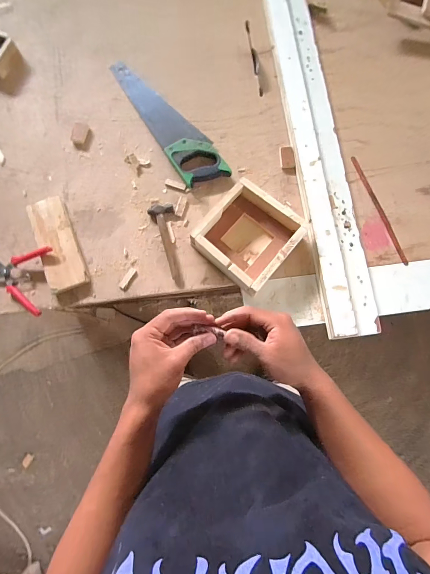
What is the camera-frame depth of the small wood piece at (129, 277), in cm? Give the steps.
Edge pixels: (135, 268), (121, 290)
True size parallel to the image plane ≈ 6.1 cm
Apparent size = √((135 - 121)² + (290 - 268)²) = 26 px
Focal length ≈ 300 px
Distance from the camera = focal length × true size / apparent size = 300 × 6.1 / 26 = 70.4 cm
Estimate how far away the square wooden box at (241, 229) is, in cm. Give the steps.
Edge pixels: (278, 201), (219, 269)
True size parallel to the image plane ≈ 20.8 cm
Apparent size = √((278 - 219)² + (269 - 201)²) = 90 px
Distance from the camera = focal length × true size / apparent size = 300 × 20.8 / 90 = 69.3 cm
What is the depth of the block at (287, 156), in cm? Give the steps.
Edge pixels: (286, 146), (288, 170)
True size parallel to the image plane ≈ 6.1 cm
Apparent size = √((288 - 286)² + (170 - 146)²) = 24 px
Distance from the camera = focal length × true size / apparent size = 300 × 6.1 / 24 = 76.2 cm
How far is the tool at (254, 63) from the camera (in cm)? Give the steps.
Edge pixels: (247, 19), (262, 96)
True size parallel to the image plane ≈ 21.5 cm
Apparent size = √((262 - 247)² + (96 - 19)²) = 78 px
Distance from the camera = focal length × true size / apparent size = 300 × 21.5 / 78 = 82.7 cm
